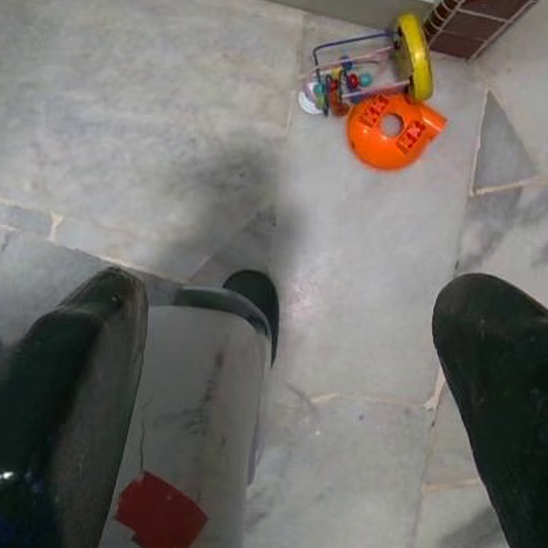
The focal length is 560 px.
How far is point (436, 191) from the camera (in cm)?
63.5
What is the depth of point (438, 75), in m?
0.632
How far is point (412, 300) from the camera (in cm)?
63.7
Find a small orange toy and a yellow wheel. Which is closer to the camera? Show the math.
Small orange toy: pixel (383, 151), depth ≈ 62.0 cm
Yellow wheel: pixel (413, 54), depth ≈ 54.4 cm
Depths: 54.4 < 62.0
Closer: yellow wheel
